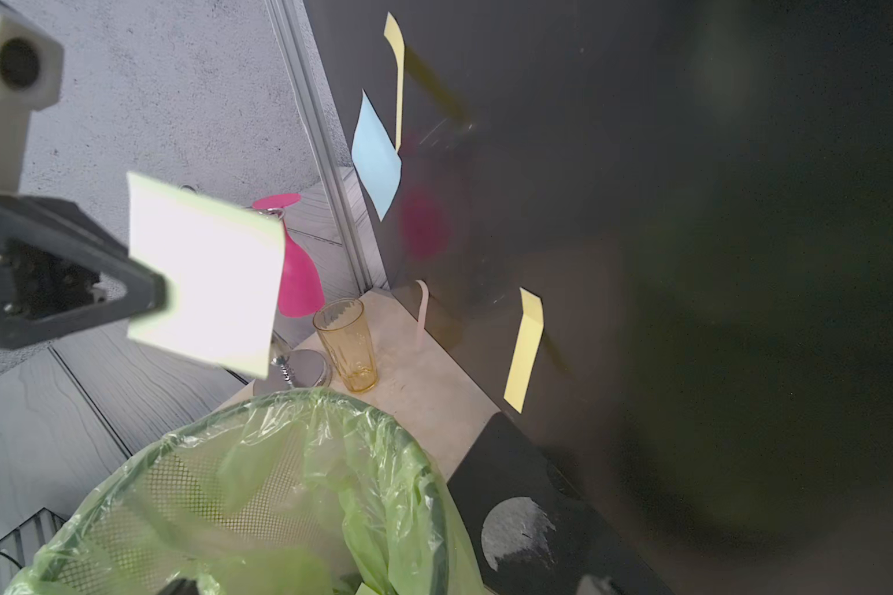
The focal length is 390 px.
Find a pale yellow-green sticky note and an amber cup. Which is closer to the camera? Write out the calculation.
Pale yellow-green sticky note: at (203, 276), depth ≈ 18.4 cm
Amber cup: at (346, 344), depth ≈ 58.6 cm
Comparison: 18.4 < 58.6
Answer: pale yellow-green sticky note
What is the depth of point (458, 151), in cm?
23.0
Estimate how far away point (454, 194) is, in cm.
25.6
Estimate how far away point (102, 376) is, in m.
0.620
